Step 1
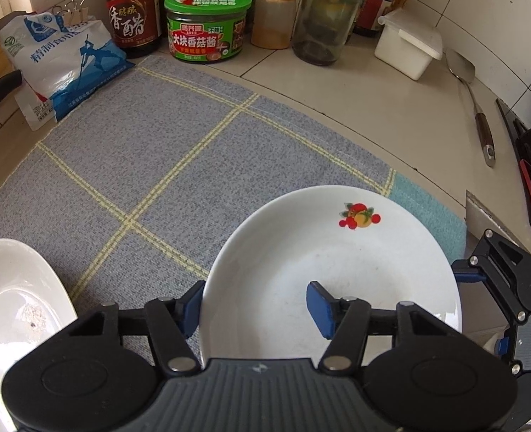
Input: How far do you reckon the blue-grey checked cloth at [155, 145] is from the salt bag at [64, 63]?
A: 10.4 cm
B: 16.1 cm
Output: B
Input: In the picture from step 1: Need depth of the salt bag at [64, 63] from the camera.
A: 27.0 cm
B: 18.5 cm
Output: B
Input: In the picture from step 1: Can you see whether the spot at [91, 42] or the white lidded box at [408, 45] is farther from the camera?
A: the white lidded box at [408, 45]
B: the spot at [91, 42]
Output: A
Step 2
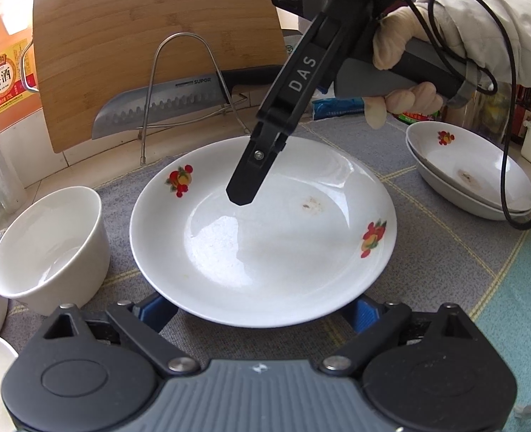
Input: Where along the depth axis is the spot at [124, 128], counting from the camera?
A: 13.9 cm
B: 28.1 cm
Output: B
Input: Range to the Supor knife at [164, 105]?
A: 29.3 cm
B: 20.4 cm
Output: A
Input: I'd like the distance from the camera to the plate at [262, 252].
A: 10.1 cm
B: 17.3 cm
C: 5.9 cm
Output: B
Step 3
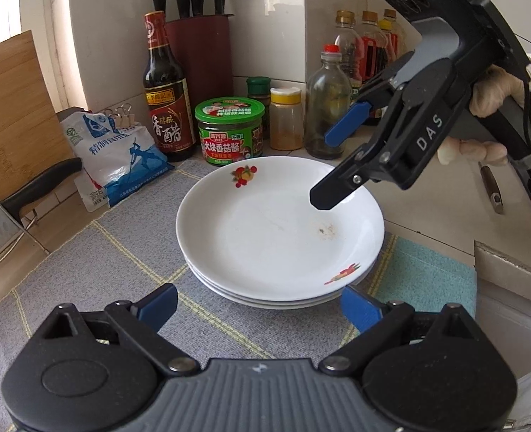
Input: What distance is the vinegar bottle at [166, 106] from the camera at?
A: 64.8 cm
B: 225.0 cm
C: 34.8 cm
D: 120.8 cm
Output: C
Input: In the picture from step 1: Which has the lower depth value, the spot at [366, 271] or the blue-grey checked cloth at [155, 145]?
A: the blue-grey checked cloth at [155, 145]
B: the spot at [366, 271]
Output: B
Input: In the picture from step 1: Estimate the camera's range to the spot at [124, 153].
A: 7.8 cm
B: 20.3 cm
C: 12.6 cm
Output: B
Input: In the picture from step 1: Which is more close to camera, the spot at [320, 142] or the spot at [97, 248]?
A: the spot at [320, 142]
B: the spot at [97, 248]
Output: B
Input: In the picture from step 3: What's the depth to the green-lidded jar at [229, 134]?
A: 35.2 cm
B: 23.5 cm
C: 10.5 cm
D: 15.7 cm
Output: A
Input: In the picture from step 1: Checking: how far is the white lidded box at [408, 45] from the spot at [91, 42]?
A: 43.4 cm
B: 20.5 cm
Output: A
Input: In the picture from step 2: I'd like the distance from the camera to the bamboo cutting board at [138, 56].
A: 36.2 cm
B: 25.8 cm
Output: B
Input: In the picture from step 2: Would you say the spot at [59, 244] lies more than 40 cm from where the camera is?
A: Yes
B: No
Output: B
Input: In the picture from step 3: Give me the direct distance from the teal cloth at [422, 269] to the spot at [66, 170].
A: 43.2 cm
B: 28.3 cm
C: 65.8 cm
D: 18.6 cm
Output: A
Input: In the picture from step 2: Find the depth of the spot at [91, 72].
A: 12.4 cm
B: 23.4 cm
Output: B
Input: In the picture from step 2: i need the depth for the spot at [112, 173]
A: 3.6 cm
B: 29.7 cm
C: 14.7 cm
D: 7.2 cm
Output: B
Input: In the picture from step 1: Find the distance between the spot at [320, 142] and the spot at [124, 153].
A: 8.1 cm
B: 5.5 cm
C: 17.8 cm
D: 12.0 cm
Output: C
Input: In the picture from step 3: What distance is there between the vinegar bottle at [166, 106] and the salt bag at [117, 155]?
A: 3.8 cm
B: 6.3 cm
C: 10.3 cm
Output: C
